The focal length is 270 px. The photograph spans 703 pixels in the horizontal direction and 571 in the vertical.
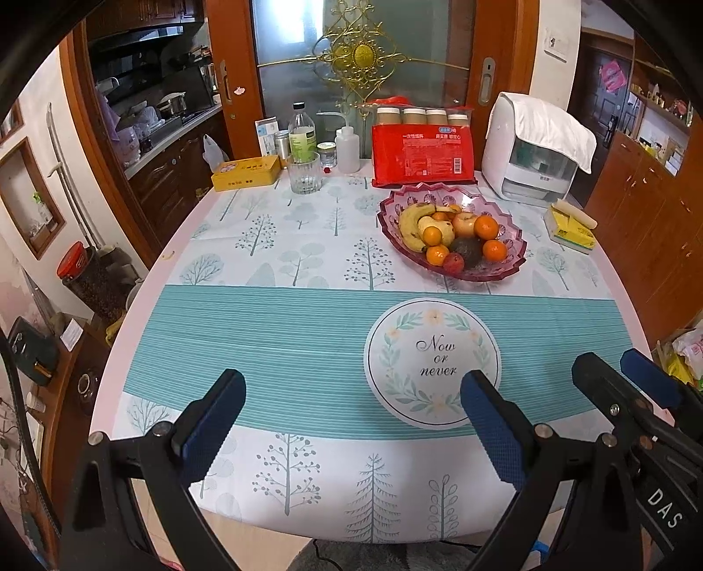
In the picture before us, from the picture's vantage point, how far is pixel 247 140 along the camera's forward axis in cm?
71.7

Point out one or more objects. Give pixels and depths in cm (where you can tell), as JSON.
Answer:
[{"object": "round table", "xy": [145, 307], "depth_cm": 41.7}, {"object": "drinking glass", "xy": [304, 178]}]

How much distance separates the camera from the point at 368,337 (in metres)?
0.381

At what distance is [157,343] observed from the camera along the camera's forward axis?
372mm

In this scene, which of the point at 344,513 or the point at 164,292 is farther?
the point at 164,292

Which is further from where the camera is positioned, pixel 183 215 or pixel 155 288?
pixel 183 215

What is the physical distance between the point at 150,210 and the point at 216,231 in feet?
3.393

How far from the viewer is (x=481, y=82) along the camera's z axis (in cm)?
51.1

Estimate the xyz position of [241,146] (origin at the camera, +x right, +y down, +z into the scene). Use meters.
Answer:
(-0.355, -0.496, 0.735)

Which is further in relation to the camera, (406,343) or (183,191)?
(183,191)

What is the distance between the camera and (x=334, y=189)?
2.059 feet

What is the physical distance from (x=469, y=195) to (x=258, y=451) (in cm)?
59.0

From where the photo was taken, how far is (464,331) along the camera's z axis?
1.256 ft

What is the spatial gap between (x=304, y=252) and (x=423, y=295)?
22.6 centimetres

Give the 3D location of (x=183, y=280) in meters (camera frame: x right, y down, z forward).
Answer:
(-0.323, -0.032, 0.455)

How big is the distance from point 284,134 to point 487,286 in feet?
2.080

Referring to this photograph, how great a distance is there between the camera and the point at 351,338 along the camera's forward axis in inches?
14.97

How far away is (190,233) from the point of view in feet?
1.797
